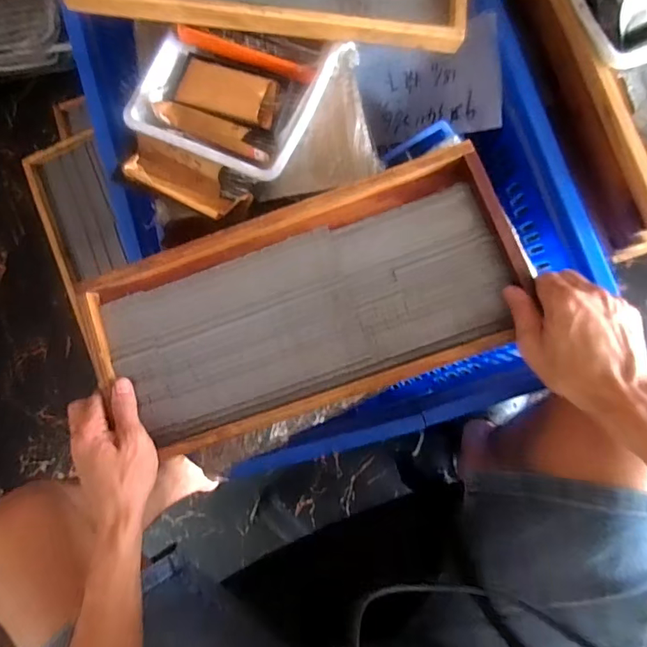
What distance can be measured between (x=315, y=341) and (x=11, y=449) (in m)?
0.90

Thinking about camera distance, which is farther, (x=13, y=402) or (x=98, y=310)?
(x=13, y=402)

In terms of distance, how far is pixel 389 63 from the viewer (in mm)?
655

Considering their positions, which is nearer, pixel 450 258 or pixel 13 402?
pixel 450 258

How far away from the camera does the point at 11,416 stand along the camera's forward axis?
3.437ft

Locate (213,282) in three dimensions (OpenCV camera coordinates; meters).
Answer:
(-0.116, -0.045, 0.500)

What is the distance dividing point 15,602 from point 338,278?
43.4 cm

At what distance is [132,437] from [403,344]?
0.27 metres

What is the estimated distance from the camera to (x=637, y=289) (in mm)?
966

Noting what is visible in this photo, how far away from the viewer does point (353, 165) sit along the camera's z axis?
1.838ft

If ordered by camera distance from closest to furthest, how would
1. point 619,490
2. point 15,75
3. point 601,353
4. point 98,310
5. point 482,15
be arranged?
point 601,353 → point 619,490 → point 98,310 → point 482,15 → point 15,75

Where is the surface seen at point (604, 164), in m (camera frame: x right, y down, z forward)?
(0.333, -0.193, 0.584)

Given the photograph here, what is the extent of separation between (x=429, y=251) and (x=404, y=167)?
0.09m

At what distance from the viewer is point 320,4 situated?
50.2 cm

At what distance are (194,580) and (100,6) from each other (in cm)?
62.1

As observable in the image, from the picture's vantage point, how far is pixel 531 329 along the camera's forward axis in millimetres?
433

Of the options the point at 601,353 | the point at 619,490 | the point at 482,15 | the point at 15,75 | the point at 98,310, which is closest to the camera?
the point at 601,353

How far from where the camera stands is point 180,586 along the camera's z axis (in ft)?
1.80

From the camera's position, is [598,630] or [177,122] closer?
[598,630]

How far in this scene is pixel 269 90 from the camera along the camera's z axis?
52.9 centimetres

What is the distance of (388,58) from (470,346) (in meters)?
0.44

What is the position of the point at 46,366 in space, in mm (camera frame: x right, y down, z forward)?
(-609, 91, 1049)

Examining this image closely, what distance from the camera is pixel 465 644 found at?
1.598 feet
